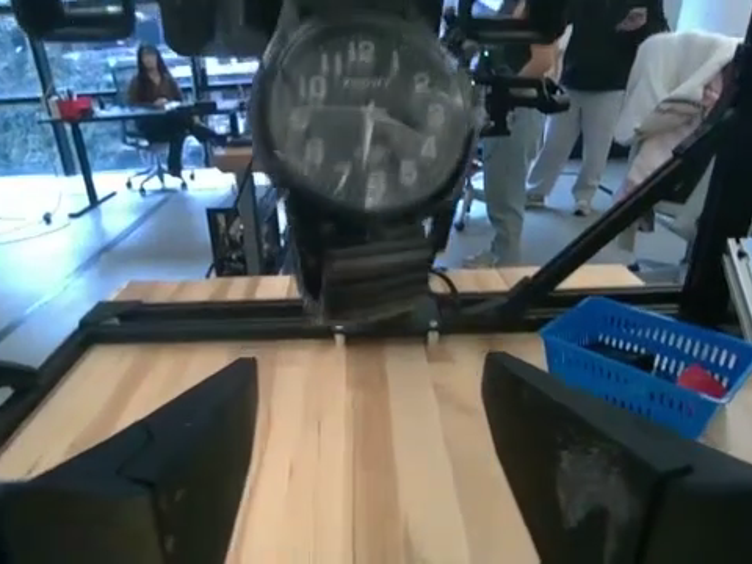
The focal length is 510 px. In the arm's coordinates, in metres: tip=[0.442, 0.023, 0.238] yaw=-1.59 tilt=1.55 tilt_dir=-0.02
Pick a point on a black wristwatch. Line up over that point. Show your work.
Black wristwatch: at (364, 112)
Spot straight below the gripper: below the image
Error right in the image ≈ 0.001 m
Error up in the image ≈ 0.019 m
Image right, in the arm's axes = (cos(yaw), sin(yaw)) = (cos(-1.59), sin(-1.59)) = (-0.019, -1.000)
Image up, in the arm's axes = (-sin(yaw), cos(yaw)) = (1.000, -0.019)
Move = error right × image right + error up × image up = 0.001 × (-0.019, -1.000) + 0.019 × (1.000, -0.019) = (0.019, -0.001) m
Target = tip + move = (0.442, 0.023) + (0.019, -0.001) = (0.461, 0.022) m
Distance to move = √(0.019² + (-0.001)²) = 0.019 m
Already lined up (within 0.02 m)? 0.019 < 0.02, so yes
